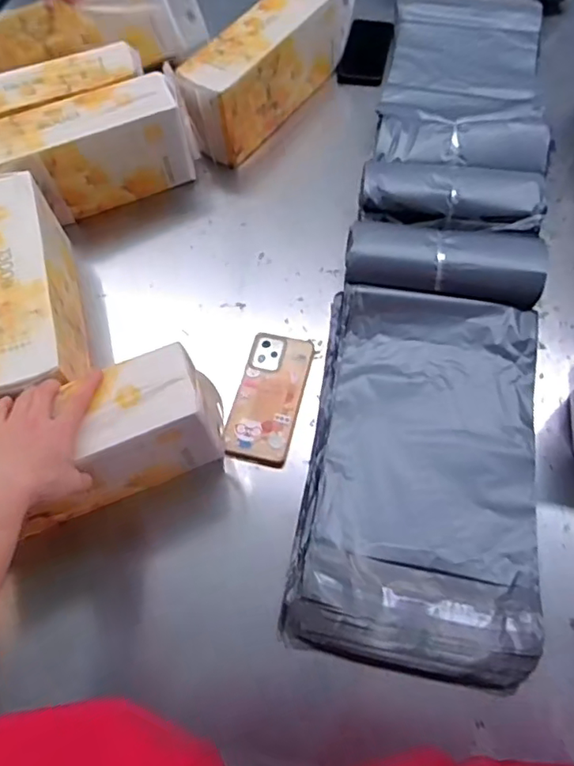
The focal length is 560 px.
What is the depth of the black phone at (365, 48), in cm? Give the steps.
Opposite edges: (372, 20), (356, 85)
Real span parallel to the image plane ≈ 11.7 cm
Span in pixels = sqrt((372 - 356)^2 + (85 - 20)^2) = 67 px
Depth = focal length * real span / span in pixels = 560 * 11.7 / 67 = 97.8 cm
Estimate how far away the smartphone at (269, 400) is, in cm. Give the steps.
Opposite edges: (284, 336), (250, 462)
Real span parallel to the image plane ≈ 15.7 cm
Span in pixels = sqrt((284 - 250)^2 + (462 - 336)^2) = 131 px
Depth = focal length * real span / span in pixels = 560 * 15.7 / 131 = 67.1 cm
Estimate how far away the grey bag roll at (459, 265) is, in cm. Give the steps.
Opposite edges: (346, 244), (546, 275)
Real span parallel to the image plane ≈ 25.9 cm
Span in pixels = sqrt((546 - 346)^2 + (275 - 244)^2) = 202 px
Depth = focal length * real span / span in pixels = 560 * 25.9 / 202 = 71.8 cm
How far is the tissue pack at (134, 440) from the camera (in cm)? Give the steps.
Opposite edges: (20, 534), (224, 453)
Real span parallel to the image plane ≈ 23.0 cm
Span in pixels = sqrt((224 - 20)^2 + (534 - 453)^2) = 219 px
Depth = focal length * real span / span in pixels = 560 * 23.0 / 219 = 58.8 cm
